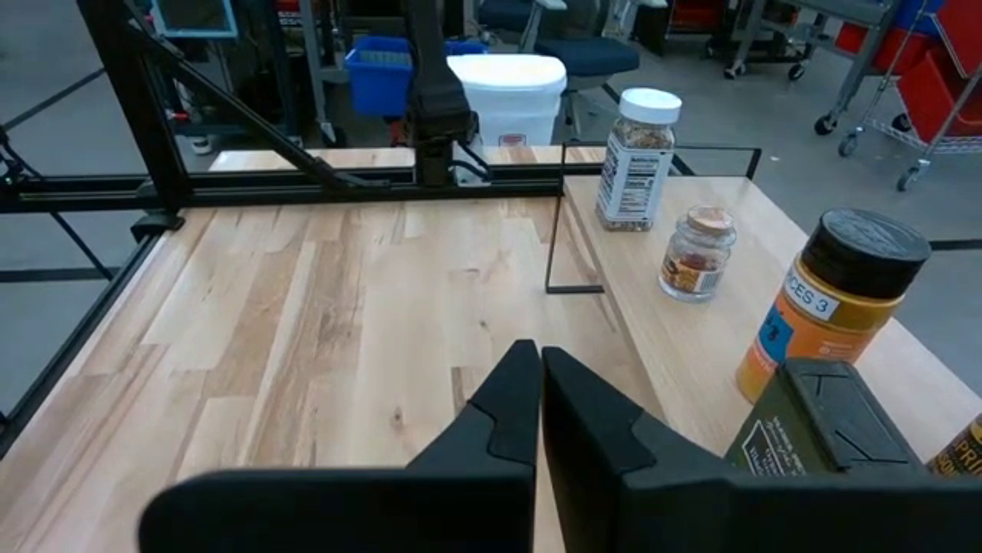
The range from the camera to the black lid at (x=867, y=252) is 21.3 cm.
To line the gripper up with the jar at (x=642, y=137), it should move 10.1 cm to the right and 2.5 cm up.
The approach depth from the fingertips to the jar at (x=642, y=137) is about 29.2 cm.
